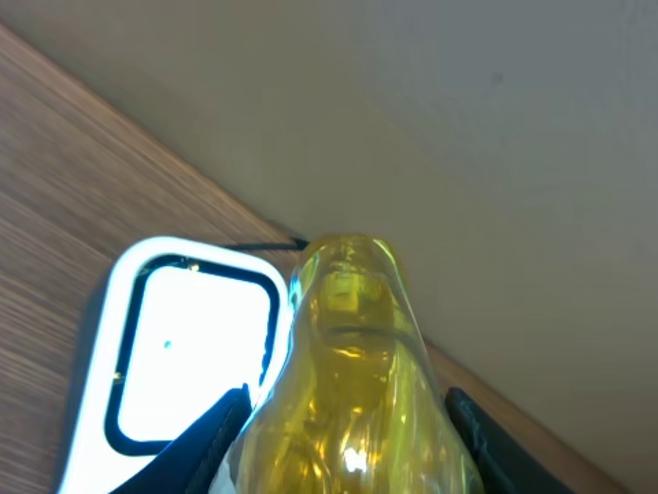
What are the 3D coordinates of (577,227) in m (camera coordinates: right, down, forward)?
(0.159, -0.013, 0.277)

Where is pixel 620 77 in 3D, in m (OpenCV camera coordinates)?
(0.140, -0.081, 0.206)

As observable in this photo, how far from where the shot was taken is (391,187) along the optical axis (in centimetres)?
29.6

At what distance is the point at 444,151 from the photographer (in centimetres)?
26.4

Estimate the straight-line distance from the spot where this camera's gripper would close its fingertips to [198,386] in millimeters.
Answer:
131

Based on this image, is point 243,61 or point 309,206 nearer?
point 243,61

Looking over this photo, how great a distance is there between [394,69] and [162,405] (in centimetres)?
20.0

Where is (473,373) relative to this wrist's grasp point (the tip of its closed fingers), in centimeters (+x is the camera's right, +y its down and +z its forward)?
(14.4, 9.4, 35.0)

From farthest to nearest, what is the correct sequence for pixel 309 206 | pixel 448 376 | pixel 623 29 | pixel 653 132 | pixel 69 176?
pixel 448 376
pixel 309 206
pixel 69 176
pixel 653 132
pixel 623 29

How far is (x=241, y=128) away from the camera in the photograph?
0.964 ft

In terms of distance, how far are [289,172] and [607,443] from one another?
46.0 centimetres

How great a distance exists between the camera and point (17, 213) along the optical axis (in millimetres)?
251

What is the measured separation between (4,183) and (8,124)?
0.04 m

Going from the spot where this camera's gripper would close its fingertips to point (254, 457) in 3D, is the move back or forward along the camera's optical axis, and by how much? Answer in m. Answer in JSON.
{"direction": "back", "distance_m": 0.022}

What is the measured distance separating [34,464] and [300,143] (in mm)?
222

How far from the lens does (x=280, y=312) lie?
236 millimetres

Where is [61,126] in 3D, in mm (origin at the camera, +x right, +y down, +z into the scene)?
(-169, -76, 285)

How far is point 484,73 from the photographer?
0.735ft

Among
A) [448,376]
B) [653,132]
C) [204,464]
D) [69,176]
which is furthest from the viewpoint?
[448,376]

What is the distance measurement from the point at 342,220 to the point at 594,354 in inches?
9.60

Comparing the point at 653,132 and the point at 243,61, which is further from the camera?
the point at 243,61

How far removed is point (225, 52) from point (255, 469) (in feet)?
0.80

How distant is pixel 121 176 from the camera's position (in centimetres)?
29.9

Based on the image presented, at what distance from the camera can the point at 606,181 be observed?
248 mm

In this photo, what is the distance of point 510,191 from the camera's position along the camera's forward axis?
10.68 inches

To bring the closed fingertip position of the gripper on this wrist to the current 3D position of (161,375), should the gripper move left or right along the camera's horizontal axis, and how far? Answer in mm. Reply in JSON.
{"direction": "left", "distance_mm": 76}

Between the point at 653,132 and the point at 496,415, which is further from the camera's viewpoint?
the point at 496,415
